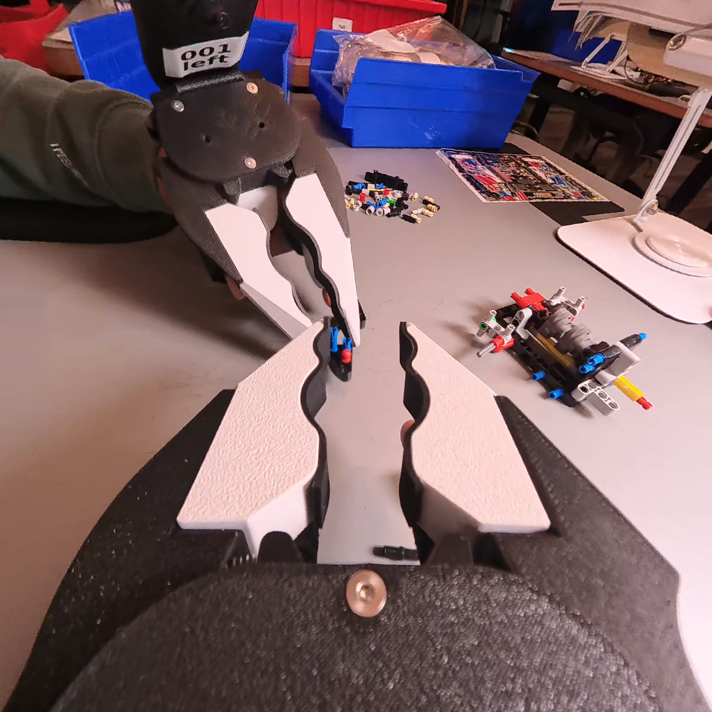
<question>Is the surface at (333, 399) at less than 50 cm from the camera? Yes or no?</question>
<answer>yes</answer>
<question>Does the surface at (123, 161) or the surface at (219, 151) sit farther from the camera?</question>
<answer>the surface at (123, 161)</answer>
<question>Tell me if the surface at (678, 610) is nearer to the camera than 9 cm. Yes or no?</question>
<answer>no</answer>
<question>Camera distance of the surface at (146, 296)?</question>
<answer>25.2 cm</answer>
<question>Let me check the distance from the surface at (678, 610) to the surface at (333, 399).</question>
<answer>19.1 cm</answer>
